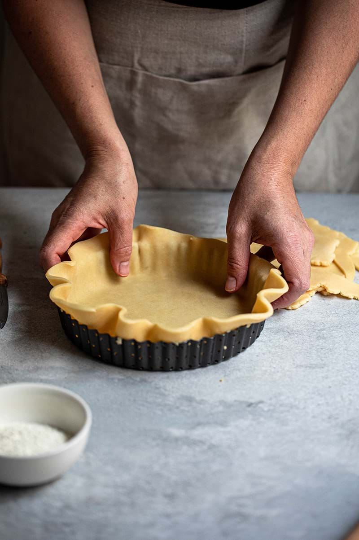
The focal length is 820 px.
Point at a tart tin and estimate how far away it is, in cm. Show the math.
Position in the image: (159, 348)
Edges: (66, 334), (245, 348)
Size in the image = √((245 − 66)² + (348 − 334)²) = 180 px
Real size ≈ 18.8 cm
Depth = focal length × real size / size in the image = 820 × 18.8 / 180 = 85.6 cm
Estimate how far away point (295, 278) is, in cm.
92.3
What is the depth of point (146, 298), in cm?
95.8
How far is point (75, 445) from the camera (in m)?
0.711
